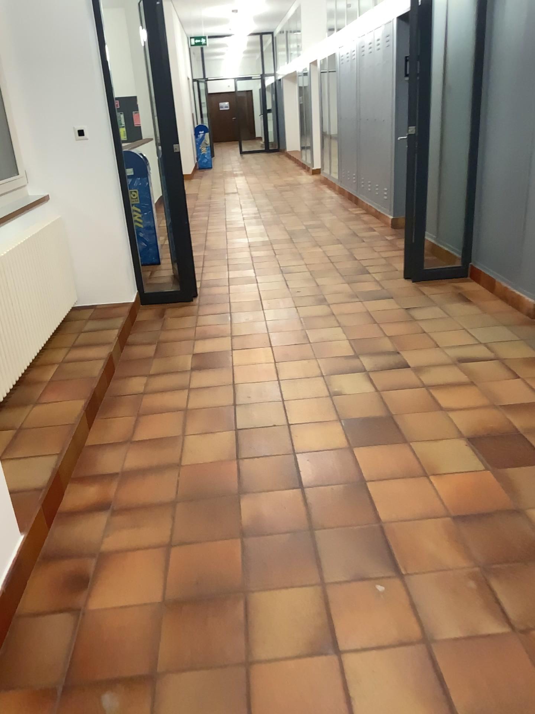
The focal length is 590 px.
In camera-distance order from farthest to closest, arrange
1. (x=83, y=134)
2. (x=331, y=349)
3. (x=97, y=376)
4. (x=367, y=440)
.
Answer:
1. (x=83, y=134)
2. (x=331, y=349)
3. (x=97, y=376)
4. (x=367, y=440)

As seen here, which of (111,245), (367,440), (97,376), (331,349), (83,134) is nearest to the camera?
(367,440)

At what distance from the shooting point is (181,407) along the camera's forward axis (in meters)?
3.01

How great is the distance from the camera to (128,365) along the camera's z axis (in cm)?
355

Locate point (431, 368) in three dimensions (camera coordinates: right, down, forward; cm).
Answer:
(90, 10, 322)

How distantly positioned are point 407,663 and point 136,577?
0.87 metres

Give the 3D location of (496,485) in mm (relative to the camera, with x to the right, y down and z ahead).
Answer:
(859, 509, 2225)

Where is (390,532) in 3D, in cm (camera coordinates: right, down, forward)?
(42, 63, 203)

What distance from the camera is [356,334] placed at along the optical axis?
12.3 ft

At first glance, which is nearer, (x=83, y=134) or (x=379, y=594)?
(x=379, y=594)

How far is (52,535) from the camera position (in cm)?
214

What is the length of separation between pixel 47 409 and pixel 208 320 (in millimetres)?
1567

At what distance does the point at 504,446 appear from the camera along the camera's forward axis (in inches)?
97.3

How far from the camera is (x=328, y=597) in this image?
5.86ft

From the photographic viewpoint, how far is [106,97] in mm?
3922

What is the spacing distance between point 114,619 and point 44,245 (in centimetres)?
242

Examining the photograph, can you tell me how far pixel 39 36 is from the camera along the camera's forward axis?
3.72m

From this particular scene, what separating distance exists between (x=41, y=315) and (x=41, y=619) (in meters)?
1.96

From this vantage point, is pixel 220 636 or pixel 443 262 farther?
pixel 443 262

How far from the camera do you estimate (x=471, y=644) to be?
1.60 metres

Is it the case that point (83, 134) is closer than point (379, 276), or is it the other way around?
point (83, 134)

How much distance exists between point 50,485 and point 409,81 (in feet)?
12.3

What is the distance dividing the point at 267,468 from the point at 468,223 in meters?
3.09
